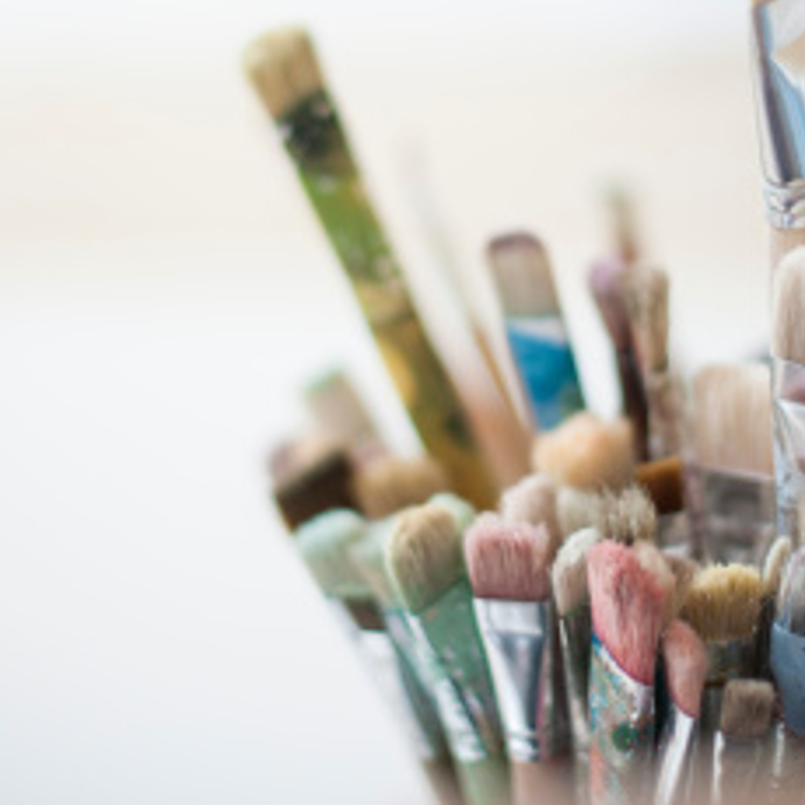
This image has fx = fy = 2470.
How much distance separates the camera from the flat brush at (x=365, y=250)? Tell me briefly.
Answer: From the lens, the flat brush at (x=365, y=250) is about 70.2 cm away.
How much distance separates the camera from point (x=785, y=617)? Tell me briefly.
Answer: From the lens, point (x=785, y=617) is about 59.9 cm away.
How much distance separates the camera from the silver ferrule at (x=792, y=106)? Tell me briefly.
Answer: From the lens, the silver ferrule at (x=792, y=106) is about 61.8 cm away.
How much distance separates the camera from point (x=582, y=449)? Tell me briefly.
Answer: From the lens, point (x=582, y=449) is about 65.3 cm away.
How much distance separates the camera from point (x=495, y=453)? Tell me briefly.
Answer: From the lens, point (x=495, y=453) is about 74.5 cm away.
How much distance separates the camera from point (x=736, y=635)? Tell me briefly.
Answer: From the lens, point (x=736, y=635) is about 60.8 cm away.
